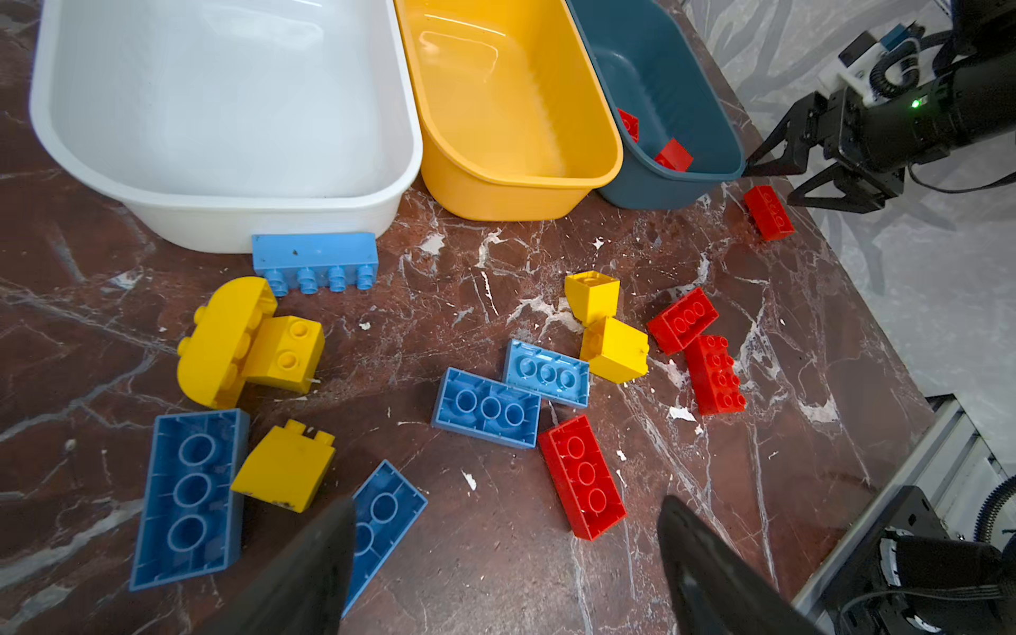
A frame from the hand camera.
The real width of the red lego at x=580, y=472 is roughly 1.4in.
The distance from the blue lego at x=188, y=536 to the yellow tub at x=520, y=133 is 13.8in.
Looking at the blue lego at x=188, y=536 and the yellow tub at x=520, y=133, the one further back is the yellow tub.
The distance from the camera to the red lego at x=580, y=472 is 9.3in.
